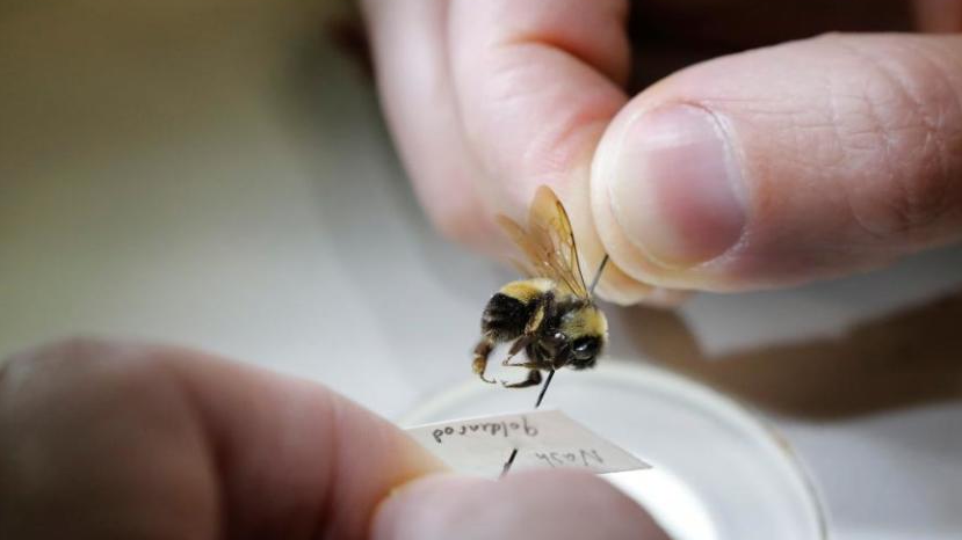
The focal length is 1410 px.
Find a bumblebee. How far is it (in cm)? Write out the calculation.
Pixel: (543, 300)
Endpoints: (536, 384), (552, 191)
Span in pixels = √((552 - 536)² + (384 - 191)²) = 194 px
Real span ≈ 1.9 cm
Distance = focal length · real span / span in pixels = 1410 · 1.9 / 194 = 13.8 cm
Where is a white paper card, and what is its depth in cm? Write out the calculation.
Pixel: (528, 440)
Endpoints: (407, 433), (646, 466)
Span in pixels = √((646 - 407)² + (466 - 433)²) = 241 px
Real span ≈ 2.1 cm
Distance = focal length · real span / span in pixels = 1410 · 2.1 / 241 = 12.3 cm
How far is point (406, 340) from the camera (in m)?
0.177
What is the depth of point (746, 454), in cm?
16.2
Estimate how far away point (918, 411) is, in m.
0.166
